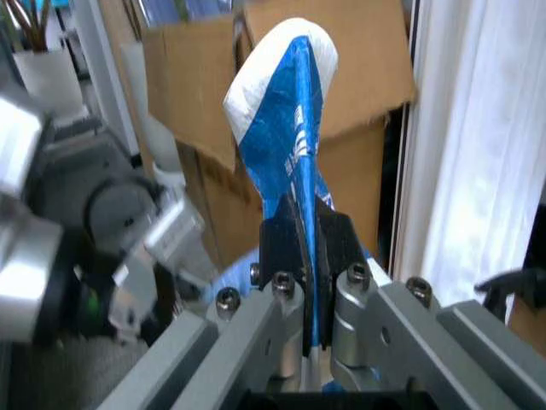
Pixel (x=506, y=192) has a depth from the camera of 49.1cm.
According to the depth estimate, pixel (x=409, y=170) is 60.5cm from the camera.
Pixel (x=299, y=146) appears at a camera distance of 12.2cm.
